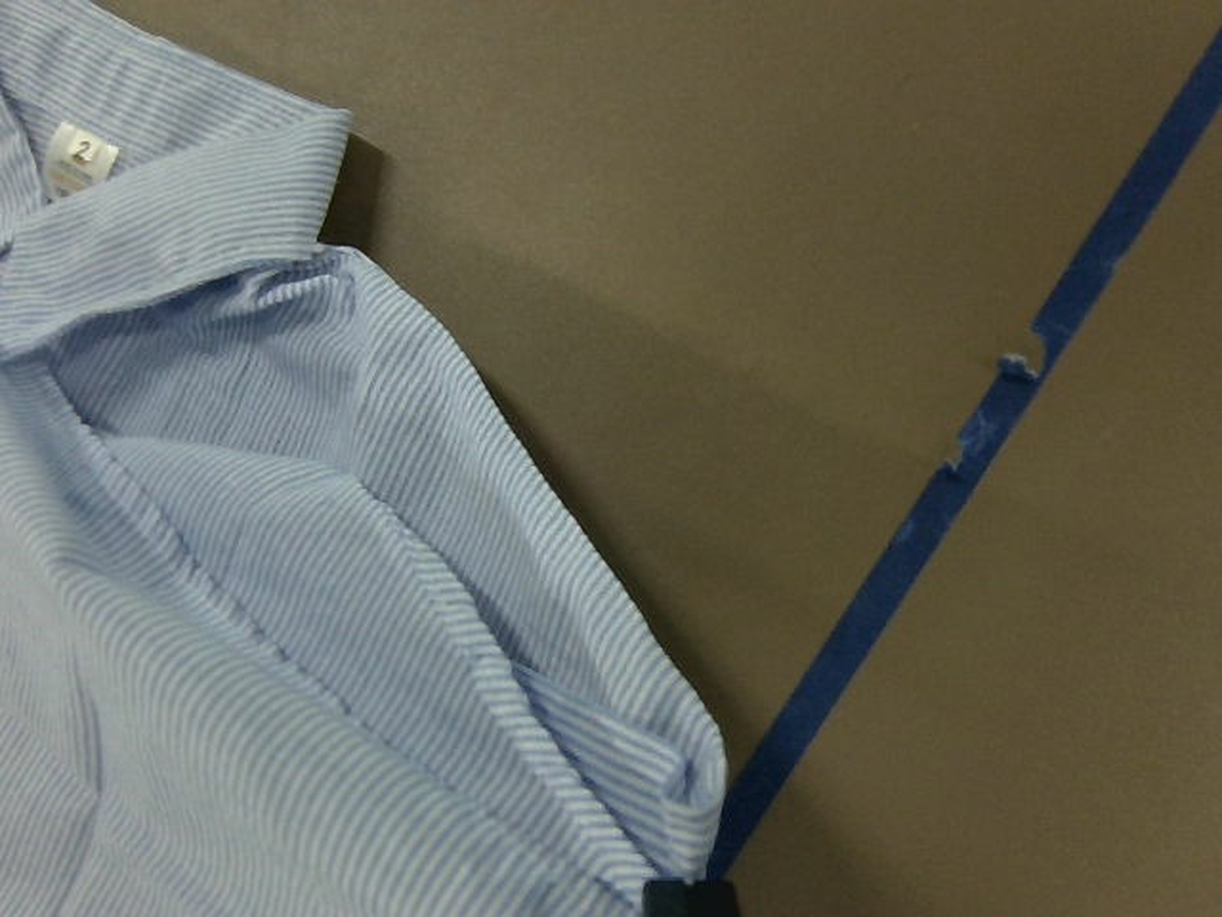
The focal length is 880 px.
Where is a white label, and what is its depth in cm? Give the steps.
Position in the image: (83, 157)
Edges: (59, 197), (91, 133)
Size in the image = √((91 − 59)² + (197 − 133)²) = 72 px
True size ≈ 2.1 cm
Depth = focal length × true size ÷ size in the image = 880 × 2.1 ÷ 72 = 25.7 cm
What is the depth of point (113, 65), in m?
0.262
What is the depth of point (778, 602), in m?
0.224
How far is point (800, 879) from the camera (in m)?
0.216
